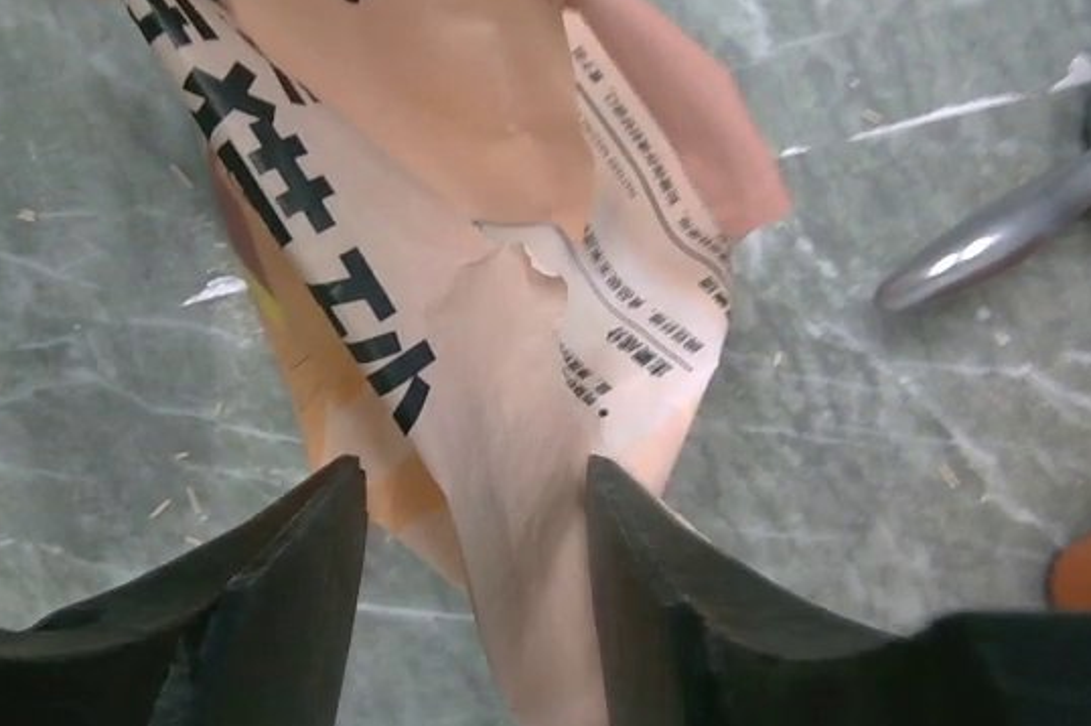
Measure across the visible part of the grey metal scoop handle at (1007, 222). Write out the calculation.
Physical size ≈ 1.7 cm
Opposite edges: (996, 202), (1025, 254)
Size in pixels = √((1025 - 996)² + (254 - 202)²) = 60 px
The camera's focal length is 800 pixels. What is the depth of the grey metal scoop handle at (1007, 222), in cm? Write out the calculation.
Depth = focal length × physical size / size in pixels = 800 × 1.7 / 60 = 22.7 cm
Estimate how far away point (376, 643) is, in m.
0.264
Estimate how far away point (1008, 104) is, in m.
0.270
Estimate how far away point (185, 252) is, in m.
0.263
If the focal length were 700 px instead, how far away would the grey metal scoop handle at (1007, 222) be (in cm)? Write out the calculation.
Depth = focal length × physical size / size in pixels = 700 × 1.7 / 60 = 19.8 cm
